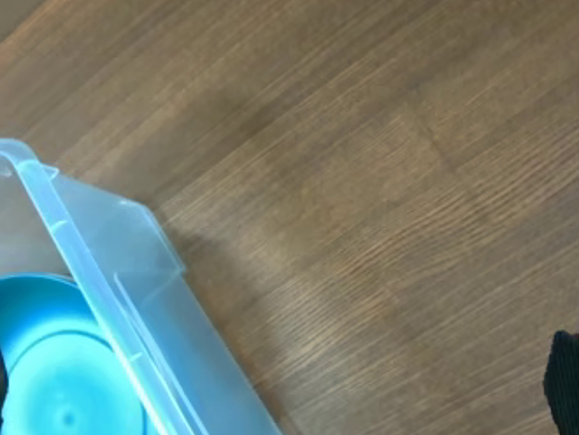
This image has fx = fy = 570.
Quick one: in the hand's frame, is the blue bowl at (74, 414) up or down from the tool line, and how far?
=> 0.248 m down
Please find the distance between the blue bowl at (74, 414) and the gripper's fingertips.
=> approximately 0.348 m
